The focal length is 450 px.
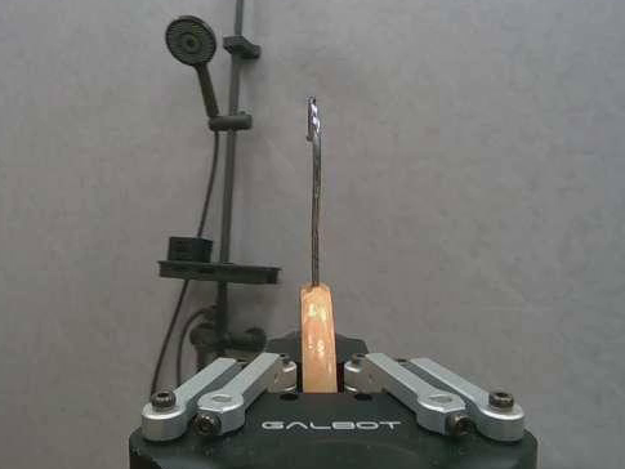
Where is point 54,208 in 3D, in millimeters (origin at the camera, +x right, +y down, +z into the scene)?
(-752, -78, 1265)

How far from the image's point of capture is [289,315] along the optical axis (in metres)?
1.037

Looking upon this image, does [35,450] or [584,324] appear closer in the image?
[584,324]

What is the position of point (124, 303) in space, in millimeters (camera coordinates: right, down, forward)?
(-502, 183, 1179)

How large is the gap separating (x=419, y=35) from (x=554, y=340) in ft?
2.239

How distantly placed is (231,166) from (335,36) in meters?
0.390

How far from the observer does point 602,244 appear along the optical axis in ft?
2.799

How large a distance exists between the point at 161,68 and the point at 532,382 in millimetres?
1139

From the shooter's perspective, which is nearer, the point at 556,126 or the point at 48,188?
the point at 556,126

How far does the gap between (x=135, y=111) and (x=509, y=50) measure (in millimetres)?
932

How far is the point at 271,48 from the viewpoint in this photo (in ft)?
3.527

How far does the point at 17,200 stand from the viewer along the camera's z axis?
4.293 feet

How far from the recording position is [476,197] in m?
0.922

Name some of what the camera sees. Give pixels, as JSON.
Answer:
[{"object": "wooden hanger", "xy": [316, 331]}]

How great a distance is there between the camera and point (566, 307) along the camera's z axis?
2.848 feet

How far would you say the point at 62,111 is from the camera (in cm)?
126.9

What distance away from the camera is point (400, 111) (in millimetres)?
975
